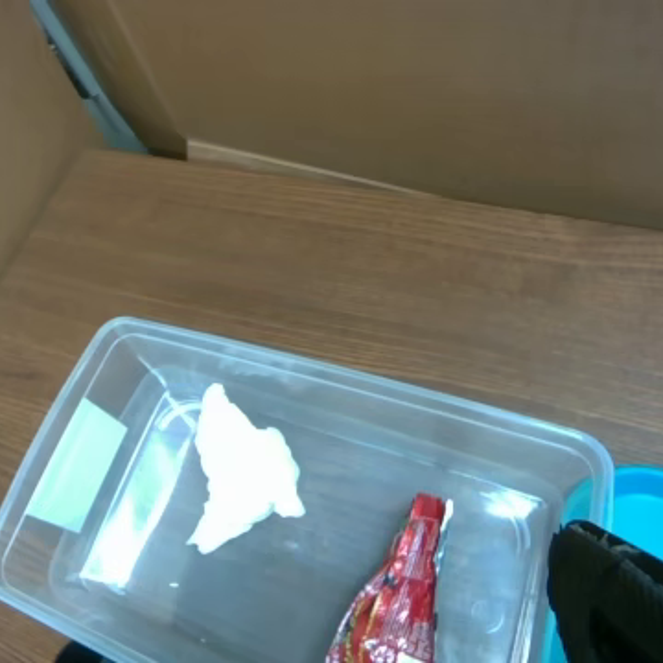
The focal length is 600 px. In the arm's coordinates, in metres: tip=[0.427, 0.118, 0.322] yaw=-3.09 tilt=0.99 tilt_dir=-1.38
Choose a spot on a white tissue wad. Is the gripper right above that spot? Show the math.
White tissue wad: at (247, 461)
Where the gripper would land: (369, 637)
Offset right in the picture ~ -0.070 m
Offset up in the picture ~ 0.104 m
Picture right, in the arm's axes = (cos(yaw), sin(yaw)) = (cos(-3.09), sin(-3.09)) = (-0.999, -0.052)
Picture up, in the arm's axes = (-sin(yaw), cos(yaw)) = (0.052, -0.999)
Move = offset right * picture right + offset up * picture up = -0.070 * (-0.999, -0.052) + 0.104 * (0.052, -0.999) = (0.075, -0.100) m
Goal = tip + move = (0.427, 0.118) + (0.075, -0.100) = (0.502, 0.018) m
Length of the move = sqrt(0.075**2 + (-0.100)**2) = 0.125 m
Lined up (within 0.02 m)? 0.125 >= 0.02, so no
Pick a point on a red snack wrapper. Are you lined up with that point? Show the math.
Red snack wrapper: at (389, 619)
Where the gripper would land: (369, 637)
Offset right in the picture ~ 0.012 m
Offset up in the picture ~ 0.009 m
Picture right, in the arm's axes = (cos(yaw), sin(yaw)) = (cos(-3.09), sin(-3.09)) = (-0.999, -0.052)
Picture up, in the arm's axes = (-sin(yaw), cos(yaw)) = (0.052, -0.999)
Move = offset right * picture right + offset up * picture up = 0.012 * (-0.999, -0.052) + 0.009 * (0.052, -0.999) = (-0.012, -0.010) m
Goal = tip + move = (0.427, 0.118) + (-0.012, -0.010) = (0.415, 0.108) m
Length of the move = sqrt((-0.012)**2 + (-0.010)**2) = 0.016 m
Lined up (within 0.02 m)? 0.016 < 0.02, so yes
